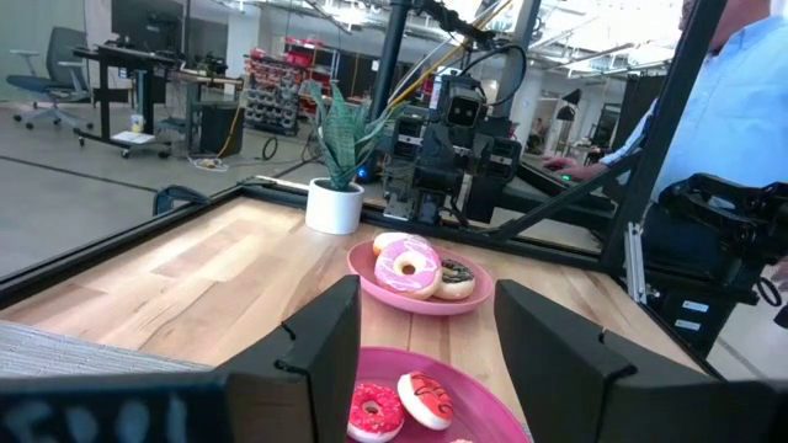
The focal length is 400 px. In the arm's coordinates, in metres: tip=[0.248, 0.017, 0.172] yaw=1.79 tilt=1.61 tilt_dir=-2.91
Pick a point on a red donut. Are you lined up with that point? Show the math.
Red donut: at (376, 420)
Going straight down, the gripper lands: below the image
Error right in the image: about 0.006 m
Error up in the image: about 0.123 m
Image right, in the arm's axes = (cos(yaw), sin(yaw)) = (cos(1.79), sin(1.79)) = (-0.217, 0.976)
Image up, in the arm's axes = (-sin(yaw), cos(yaw)) = (-0.976, -0.217)
Move = error right * image right + error up * image up = 0.006 * (-0.217, 0.976) + 0.123 * (-0.976, -0.217) = (-0.121, -0.021) m
New position = tip + move = (0.248, 0.017) + (-0.121, -0.021) = (0.127, -0.004) m
Distance to move = sqrt((-0.121)^2 + (-0.021)^2) = 0.123 m
Lined up (within 0.02 m)? 0.123 >= 0.02, so no
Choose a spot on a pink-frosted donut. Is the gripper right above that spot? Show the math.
Pink-frosted donut: at (409, 271)
Going straight down, the gripper lands: below the image
Error right in the image: about 0.029 m
Error up in the image: about 0.335 m
Image right, in the arm's axes = (cos(yaw), sin(yaw)) = (cos(1.79), sin(1.79)) = (-0.217, 0.976)
Image up, in the arm's axes = (-sin(yaw), cos(yaw)) = (-0.976, -0.217)
Move = error right * image right + error up * image up = 0.029 * (-0.217, 0.976) + 0.335 * (-0.976, -0.217) = (-0.333, -0.044) m
New position = tip + move = (0.248, 0.017) + (-0.333, -0.044) = (-0.085, -0.027) m
Distance to move = sqrt((-0.333)^2 + (-0.044)^2) = 0.336 m
Lined up (within 0.02 m)? 0.336 >= 0.02, so no
